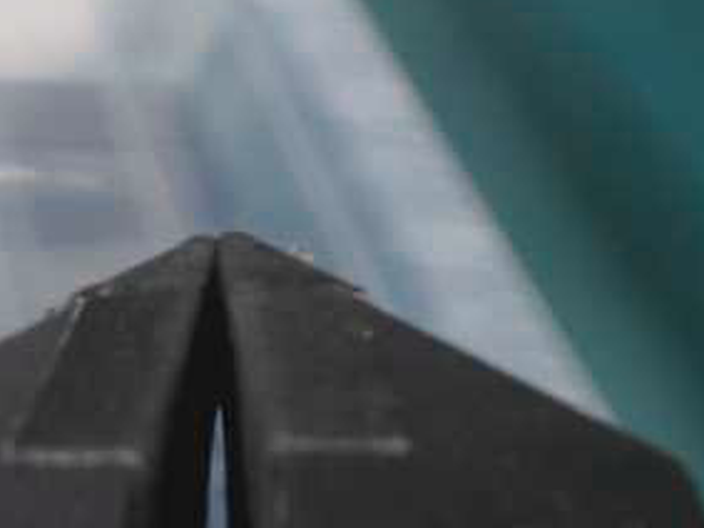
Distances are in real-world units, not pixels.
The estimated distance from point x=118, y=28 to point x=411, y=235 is 5.4 in.
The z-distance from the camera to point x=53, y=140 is 17.6 in.
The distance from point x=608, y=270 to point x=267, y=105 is 6.8 in.
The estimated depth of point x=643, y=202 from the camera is 23.1 in.
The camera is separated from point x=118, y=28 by 19.2 in.
